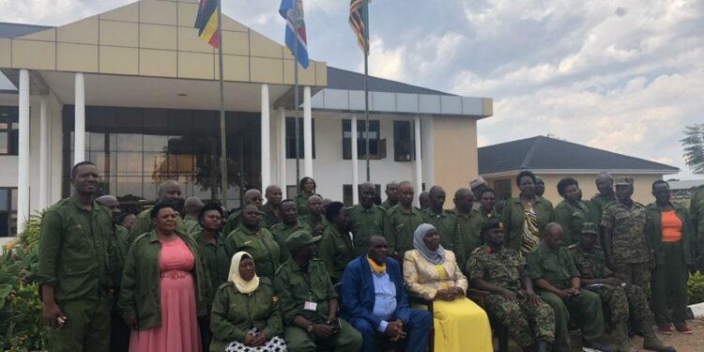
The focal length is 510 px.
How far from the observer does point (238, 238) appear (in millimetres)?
4844

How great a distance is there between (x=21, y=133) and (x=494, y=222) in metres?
12.8

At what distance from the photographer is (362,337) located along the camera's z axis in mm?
4629

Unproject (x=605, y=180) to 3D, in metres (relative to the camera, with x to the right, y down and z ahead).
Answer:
(3.25, 0.06, 6.50)

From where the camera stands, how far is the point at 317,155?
19.8 m

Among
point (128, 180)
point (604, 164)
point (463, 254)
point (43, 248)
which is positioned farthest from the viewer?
point (604, 164)

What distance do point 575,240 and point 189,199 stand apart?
15.5ft

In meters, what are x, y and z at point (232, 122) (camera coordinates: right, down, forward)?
(-4.42, -1.97, 18.75)

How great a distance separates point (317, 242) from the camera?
215 inches

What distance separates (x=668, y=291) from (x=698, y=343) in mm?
828

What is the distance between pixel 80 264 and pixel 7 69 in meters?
11.6

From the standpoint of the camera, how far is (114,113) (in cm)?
1758

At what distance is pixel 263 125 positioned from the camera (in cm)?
1517

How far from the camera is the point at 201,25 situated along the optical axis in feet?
39.1

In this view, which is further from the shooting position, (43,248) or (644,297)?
(644,297)

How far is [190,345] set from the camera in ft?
13.9

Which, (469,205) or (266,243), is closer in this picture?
(266,243)

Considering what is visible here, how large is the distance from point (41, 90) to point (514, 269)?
14.8 m

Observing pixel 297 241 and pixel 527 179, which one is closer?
pixel 297 241

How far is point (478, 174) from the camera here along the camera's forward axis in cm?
2262

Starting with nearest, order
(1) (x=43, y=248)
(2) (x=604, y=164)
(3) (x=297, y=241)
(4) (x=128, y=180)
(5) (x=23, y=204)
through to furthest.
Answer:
(1) (x=43, y=248) < (3) (x=297, y=241) < (5) (x=23, y=204) < (4) (x=128, y=180) < (2) (x=604, y=164)

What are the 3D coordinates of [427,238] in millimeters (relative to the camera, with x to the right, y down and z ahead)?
(763, 635, 5133)

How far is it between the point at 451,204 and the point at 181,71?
1176 centimetres
